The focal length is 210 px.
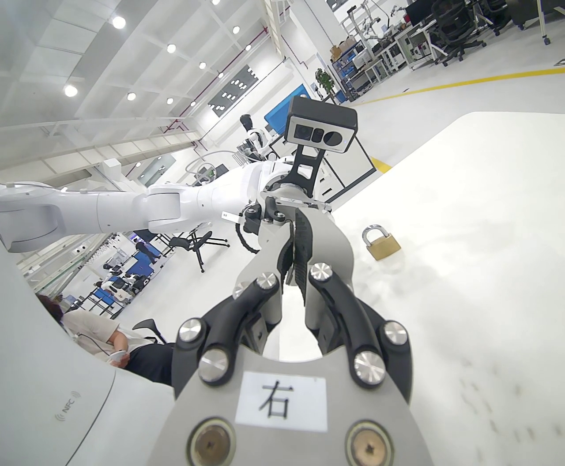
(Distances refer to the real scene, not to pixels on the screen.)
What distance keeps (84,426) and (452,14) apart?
439.7cm

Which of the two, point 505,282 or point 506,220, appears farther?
point 506,220

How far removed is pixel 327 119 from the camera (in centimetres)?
19.6

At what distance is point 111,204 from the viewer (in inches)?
15.01

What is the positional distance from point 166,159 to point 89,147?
167.1 cm

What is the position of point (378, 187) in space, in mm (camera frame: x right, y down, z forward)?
(228, -80, 506)

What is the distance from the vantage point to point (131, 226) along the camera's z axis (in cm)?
40.2

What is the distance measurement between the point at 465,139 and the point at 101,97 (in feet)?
18.150

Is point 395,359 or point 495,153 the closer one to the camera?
point 395,359

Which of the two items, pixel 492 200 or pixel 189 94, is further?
pixel 189 94

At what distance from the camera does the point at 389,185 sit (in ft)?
1.571

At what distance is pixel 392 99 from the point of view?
3576mm

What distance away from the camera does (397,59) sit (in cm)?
429.8

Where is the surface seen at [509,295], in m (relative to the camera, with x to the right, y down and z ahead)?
(0.217, 0.072, 0.187)

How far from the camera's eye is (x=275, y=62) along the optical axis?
5.665 meters

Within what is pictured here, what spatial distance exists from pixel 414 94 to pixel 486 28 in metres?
1.514

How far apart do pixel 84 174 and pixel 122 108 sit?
165.7cm

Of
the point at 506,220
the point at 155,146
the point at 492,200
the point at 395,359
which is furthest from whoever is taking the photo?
the point at 155,146

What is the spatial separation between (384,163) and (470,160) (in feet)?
6.554

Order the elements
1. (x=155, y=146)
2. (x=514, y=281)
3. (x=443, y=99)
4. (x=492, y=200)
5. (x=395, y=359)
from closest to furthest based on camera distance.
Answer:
(x=395, y=359) < (x=514, y=281) < (x=492, y=200) < (x=443, y=99) < (x=155, y=146)

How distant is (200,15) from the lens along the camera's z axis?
3833mm

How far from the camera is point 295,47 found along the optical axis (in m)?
5.439

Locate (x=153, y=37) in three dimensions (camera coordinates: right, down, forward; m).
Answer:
(-2.327, -3.253, 3.472)
